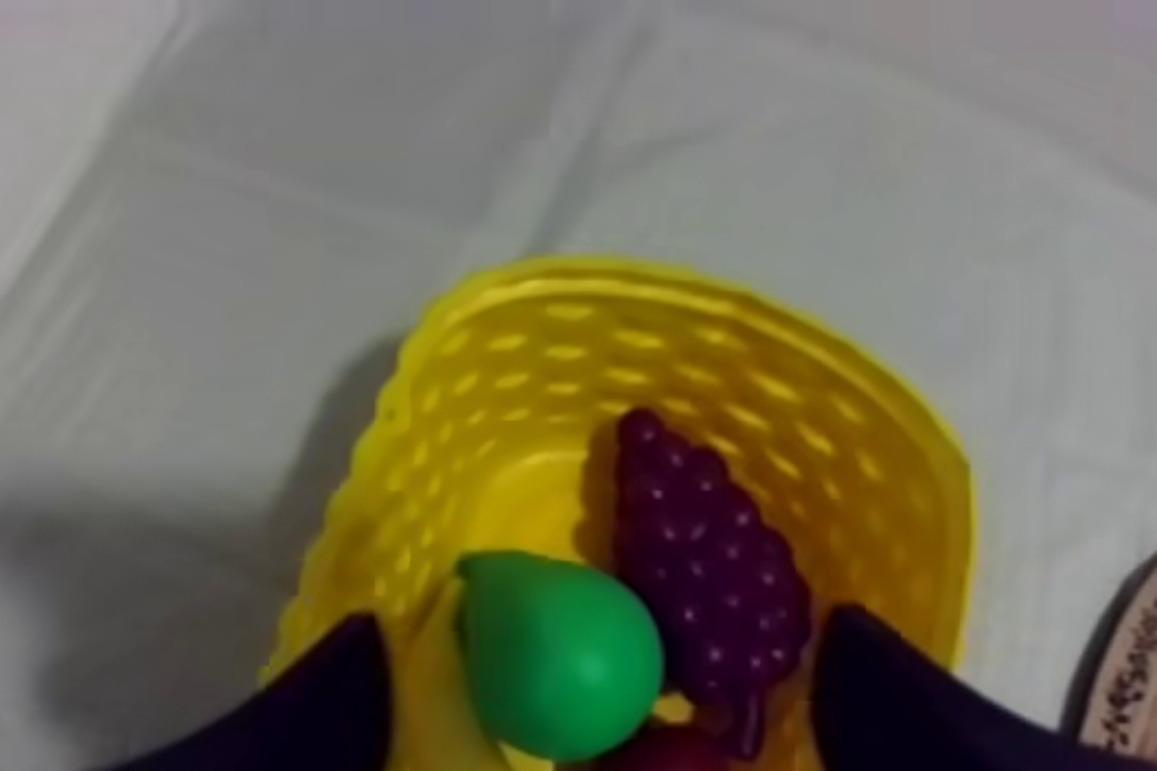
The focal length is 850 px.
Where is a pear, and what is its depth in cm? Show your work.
Pixel: (562, 645)
Edges: (560, 561), (560, 761)
Span in pixels = 761 − 561 = 200 px
True span ≈ 6.8 cm
Distance from the camera = focal length × true span ÷ span in pixels = 850 × 6.8 ÷ 200 = 28.9 cm
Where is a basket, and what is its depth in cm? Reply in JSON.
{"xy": [573, 338], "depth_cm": 30.1}
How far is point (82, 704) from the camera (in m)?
0.286
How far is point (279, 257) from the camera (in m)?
0.382
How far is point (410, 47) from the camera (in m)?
0.449
